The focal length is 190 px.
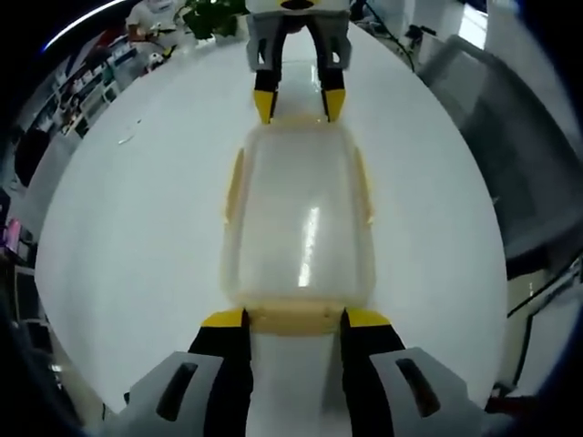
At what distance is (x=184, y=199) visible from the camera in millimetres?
166

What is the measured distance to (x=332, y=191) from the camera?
0.161m

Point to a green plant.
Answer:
(211, 16)

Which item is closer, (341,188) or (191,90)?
(341,188)

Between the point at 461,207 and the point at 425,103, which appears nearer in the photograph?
the point at 461,207

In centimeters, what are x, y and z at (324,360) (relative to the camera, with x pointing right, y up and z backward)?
(2.0, -9.8, -10.7)

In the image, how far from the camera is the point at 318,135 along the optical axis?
191 mm

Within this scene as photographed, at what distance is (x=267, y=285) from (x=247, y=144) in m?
0.144

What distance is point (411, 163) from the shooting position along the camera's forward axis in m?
0.173

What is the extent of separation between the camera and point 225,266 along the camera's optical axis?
13.8cm

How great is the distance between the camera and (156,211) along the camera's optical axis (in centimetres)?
16.3

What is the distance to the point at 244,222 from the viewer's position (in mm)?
153

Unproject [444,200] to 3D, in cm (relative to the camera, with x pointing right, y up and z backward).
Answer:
(15.0, 1.8, -15.3)

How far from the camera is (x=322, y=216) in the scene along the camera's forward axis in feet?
0.499

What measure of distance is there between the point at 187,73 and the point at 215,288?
21.75 inches

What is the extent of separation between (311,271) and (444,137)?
253 millimetres

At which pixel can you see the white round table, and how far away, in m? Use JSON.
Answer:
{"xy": [138, 227], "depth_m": 0.157}

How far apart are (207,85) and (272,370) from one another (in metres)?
0.437

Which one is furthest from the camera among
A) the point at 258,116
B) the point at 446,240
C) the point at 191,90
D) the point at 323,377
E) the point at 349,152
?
the point at 191,90
